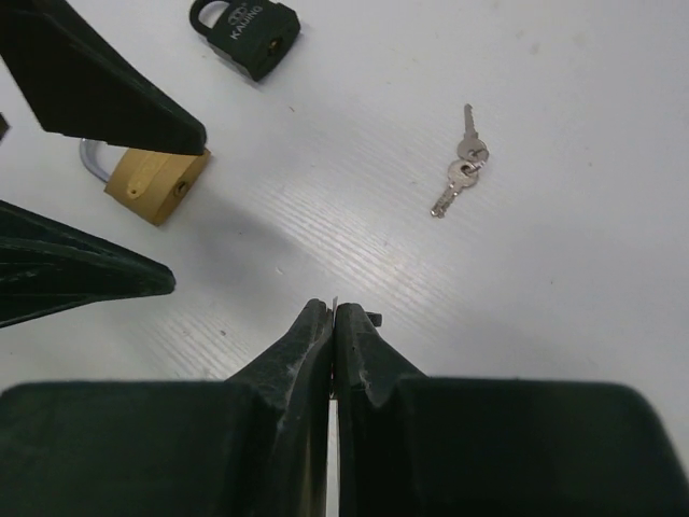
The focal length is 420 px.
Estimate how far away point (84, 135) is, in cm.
19.7
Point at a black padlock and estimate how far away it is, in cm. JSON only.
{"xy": [254, 32], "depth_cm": 30.2}
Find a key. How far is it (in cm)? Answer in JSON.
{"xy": [463, 172], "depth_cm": 28.5}
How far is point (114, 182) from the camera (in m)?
0.303
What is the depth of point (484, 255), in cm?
27.4
